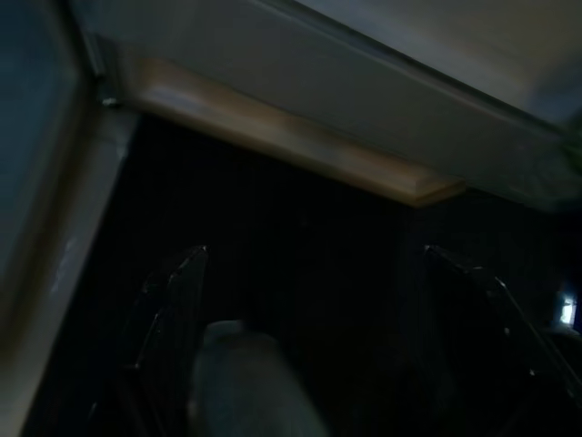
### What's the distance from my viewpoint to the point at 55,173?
Roughly 41.0 cm from the viewpoint.

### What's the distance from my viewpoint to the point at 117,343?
Roughly 6.7 cm from the viewpoint.

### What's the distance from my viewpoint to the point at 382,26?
Roughly 25.1 cm from the viewpoint.

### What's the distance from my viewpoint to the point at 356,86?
Roughly 25.8 cm from the viewpoint.

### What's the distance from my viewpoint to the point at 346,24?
Roughly 22.4 cm from the viewpoint.

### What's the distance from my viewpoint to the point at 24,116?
Roughly 32.9 cm from the viewpoint.

